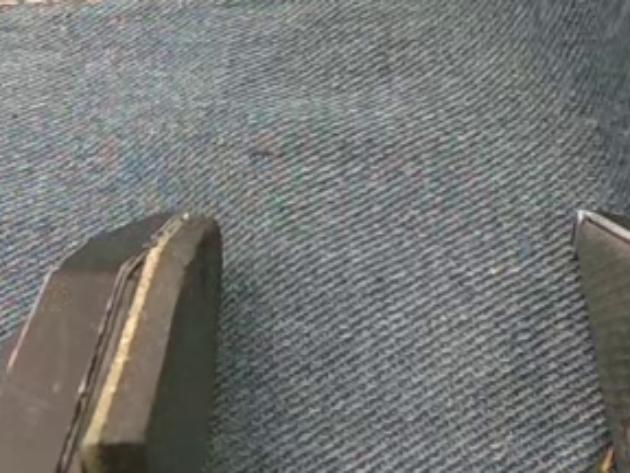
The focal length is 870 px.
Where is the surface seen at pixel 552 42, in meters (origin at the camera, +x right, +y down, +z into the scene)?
(0.029, -0.024, 0.104)

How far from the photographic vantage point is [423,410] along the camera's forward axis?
3.61 inches

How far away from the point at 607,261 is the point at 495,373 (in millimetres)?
17

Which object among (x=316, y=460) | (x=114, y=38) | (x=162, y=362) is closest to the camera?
(x=162, y=362)

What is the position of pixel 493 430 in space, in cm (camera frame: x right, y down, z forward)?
(1.9, 2.0, 9.0)

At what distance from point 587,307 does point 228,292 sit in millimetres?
41

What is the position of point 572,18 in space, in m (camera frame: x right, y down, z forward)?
(0.032, -0.027, 0.105)

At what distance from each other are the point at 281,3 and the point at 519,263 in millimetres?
48

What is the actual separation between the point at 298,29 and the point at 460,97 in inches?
0.95

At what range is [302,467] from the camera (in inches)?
3.58

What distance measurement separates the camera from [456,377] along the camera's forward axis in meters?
0.093

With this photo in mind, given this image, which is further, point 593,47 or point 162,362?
point 593,47

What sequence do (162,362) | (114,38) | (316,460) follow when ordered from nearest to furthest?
(162,362) → (316,460) → (114,38)

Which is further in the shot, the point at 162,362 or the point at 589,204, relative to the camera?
the point at 589,204

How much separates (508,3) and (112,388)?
71mm

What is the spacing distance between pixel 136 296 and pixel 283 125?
0.042 m

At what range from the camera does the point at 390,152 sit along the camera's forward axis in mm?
104

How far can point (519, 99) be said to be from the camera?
0.102m

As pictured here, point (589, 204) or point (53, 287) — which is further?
point (589, 204)

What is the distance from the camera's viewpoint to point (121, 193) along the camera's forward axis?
108 millimetres

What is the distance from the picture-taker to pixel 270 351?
98mm

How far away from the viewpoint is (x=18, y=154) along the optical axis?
0.368ft

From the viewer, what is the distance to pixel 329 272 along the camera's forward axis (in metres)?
0.100
